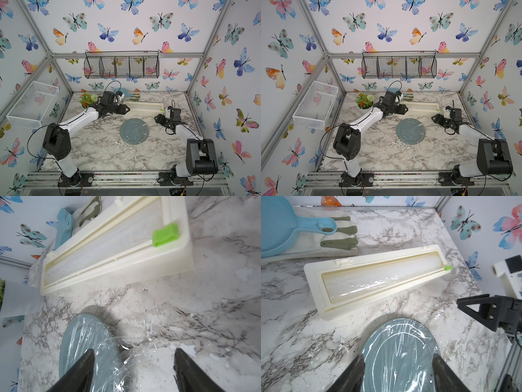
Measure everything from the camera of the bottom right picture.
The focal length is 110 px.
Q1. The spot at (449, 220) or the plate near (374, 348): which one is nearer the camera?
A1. The plate near (374, 348).

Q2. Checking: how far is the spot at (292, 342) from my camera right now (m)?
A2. Roughly 0.205 metres.

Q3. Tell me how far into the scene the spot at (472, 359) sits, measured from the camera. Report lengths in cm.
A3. Roughly 35.9 centimetres.

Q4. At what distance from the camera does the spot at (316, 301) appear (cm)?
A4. Roughly 17.1 centimetres.

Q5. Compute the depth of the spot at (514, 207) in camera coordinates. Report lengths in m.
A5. Roughly 0.396 metres.

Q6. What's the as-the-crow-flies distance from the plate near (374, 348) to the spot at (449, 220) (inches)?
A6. Roughly 27.2 inches.

